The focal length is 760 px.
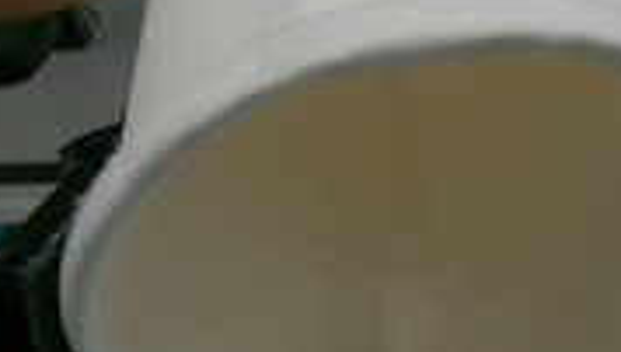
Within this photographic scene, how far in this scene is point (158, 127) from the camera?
6.1 centimetres

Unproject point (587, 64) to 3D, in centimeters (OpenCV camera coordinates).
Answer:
(2.1, -0.8, 5.6)

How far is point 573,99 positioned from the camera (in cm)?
5.9

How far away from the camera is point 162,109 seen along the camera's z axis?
6.1 centimetres

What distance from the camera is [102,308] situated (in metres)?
0.072

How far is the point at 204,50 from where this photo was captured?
6.1 cm

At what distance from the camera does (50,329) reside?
0.078 meters

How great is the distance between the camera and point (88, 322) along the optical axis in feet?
0.239

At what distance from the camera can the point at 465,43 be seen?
0.052 metres

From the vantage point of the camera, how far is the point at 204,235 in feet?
0.224
